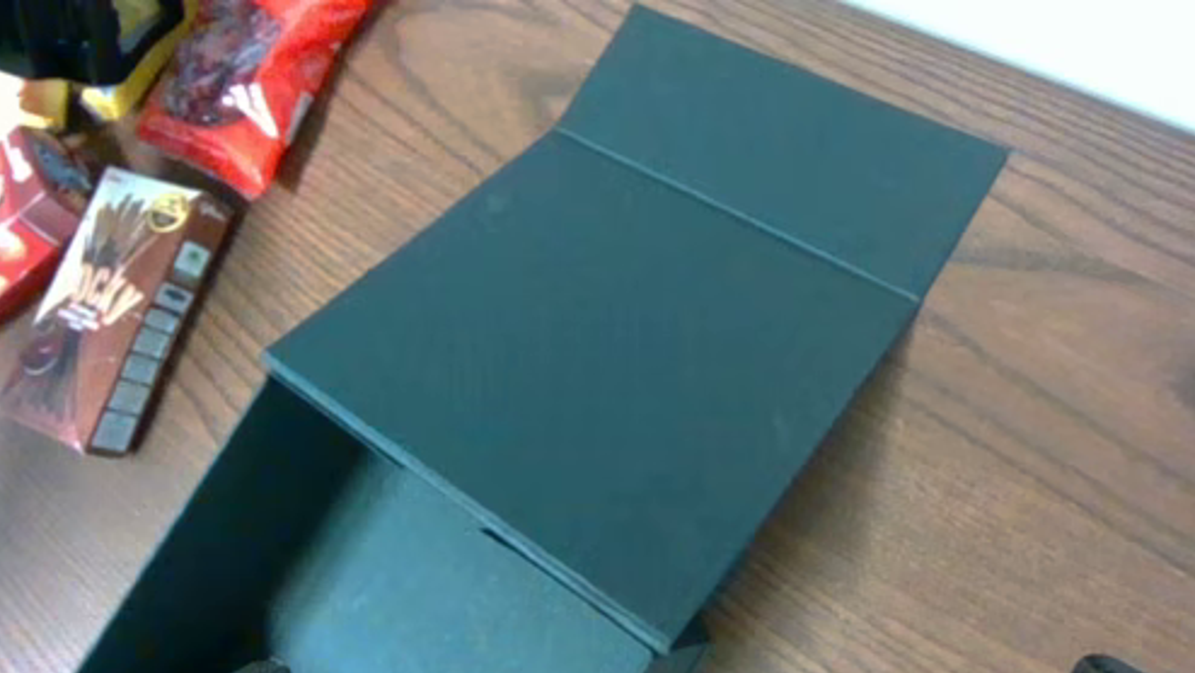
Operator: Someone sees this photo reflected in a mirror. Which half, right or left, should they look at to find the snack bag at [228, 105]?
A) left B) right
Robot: B
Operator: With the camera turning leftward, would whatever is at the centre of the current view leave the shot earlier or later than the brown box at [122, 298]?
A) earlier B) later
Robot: A
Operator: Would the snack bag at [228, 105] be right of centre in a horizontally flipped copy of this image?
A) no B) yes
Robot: B
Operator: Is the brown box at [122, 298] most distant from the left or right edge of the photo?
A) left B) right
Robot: B
